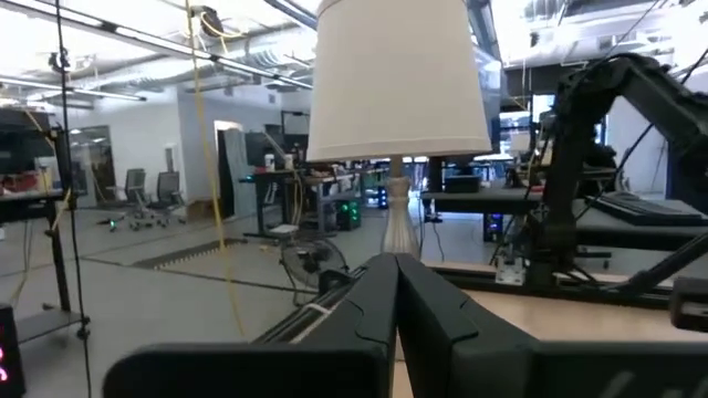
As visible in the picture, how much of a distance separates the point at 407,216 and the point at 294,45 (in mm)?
4997

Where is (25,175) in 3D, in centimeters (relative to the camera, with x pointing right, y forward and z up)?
(-199.0, 213.5, 16.6)

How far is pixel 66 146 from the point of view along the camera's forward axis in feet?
7.047

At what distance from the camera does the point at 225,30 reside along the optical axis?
4786 millimetres

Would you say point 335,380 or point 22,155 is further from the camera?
point 22,155

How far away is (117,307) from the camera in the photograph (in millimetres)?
2923

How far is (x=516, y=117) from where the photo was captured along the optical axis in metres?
4.892

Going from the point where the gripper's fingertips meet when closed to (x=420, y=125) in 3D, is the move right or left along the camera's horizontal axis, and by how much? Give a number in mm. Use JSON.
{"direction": "right", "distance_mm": 61}

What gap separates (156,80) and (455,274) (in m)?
5.825

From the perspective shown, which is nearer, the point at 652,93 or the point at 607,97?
the point at 652,93

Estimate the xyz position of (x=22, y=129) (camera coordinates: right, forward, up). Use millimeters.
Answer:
(-1981, 2105, 432)

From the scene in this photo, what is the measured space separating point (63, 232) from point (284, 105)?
3836 millimetres

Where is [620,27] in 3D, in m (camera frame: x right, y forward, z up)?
(3.307, 4.456, 2.208)

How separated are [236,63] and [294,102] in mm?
1124

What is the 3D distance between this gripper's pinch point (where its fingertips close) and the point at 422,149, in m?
0.300

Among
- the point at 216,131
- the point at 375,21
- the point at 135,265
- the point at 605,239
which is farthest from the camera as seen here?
the point at 216,131

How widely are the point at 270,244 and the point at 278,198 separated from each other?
69.9 cm

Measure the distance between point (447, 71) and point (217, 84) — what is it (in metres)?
5.772

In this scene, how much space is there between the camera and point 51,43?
4231 millimetres

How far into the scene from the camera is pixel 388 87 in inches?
15.88

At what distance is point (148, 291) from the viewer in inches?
128.73

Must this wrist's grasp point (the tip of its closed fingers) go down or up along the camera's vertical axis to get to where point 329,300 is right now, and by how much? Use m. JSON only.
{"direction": "down", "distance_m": 0.165}

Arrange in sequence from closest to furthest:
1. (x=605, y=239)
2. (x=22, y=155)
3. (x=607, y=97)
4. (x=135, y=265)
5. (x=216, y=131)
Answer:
(x=607, y=97), (x=605, y=239), (x=22, y=155), (x=135, y=265), (x=216, y=131)

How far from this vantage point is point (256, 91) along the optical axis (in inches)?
226.20

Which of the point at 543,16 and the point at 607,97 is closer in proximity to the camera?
the point at 607,97

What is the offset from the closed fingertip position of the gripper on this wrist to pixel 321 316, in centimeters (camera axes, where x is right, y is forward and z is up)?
(-7.2, 51.4, -17.9)

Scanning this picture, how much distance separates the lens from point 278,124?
5.795 metres
